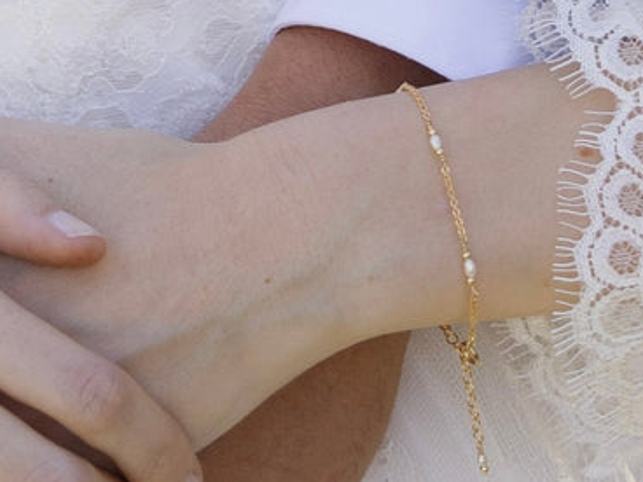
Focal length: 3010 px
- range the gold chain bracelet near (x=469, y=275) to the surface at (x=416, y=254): 1.4 centimeters
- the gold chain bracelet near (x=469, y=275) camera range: 74.3 centimeters
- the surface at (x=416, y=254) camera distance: 74.1 centimeters
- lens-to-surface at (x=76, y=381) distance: 72.2 centimeters
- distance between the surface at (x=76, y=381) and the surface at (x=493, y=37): 15.1 centimeters
